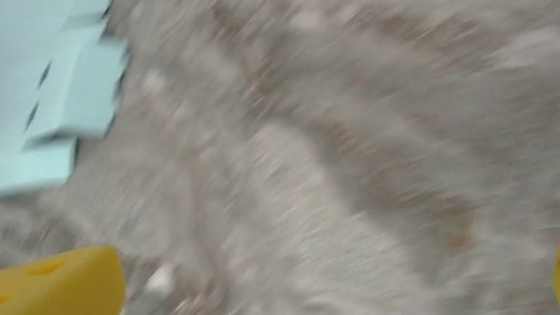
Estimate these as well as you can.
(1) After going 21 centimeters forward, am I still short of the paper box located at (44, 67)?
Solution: yes
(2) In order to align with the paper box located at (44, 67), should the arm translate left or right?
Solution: left
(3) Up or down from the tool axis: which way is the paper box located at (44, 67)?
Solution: down
